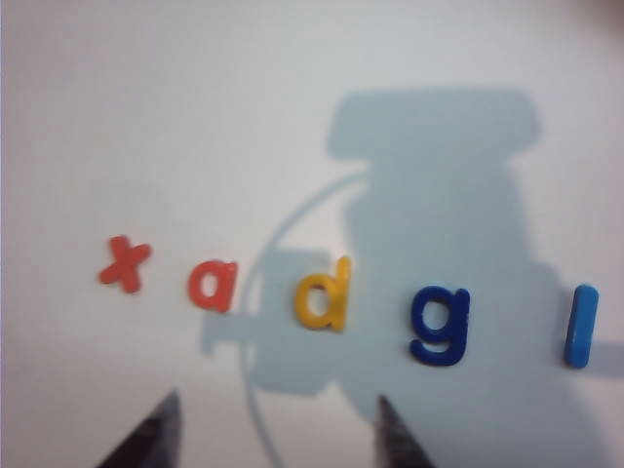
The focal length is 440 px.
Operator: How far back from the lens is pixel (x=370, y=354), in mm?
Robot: 195
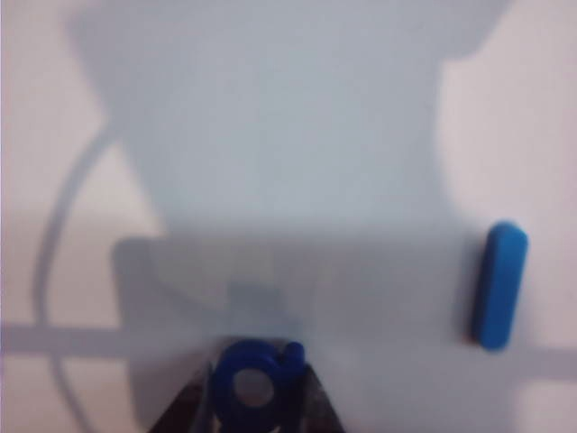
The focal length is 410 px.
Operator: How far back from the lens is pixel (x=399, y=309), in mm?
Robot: 105
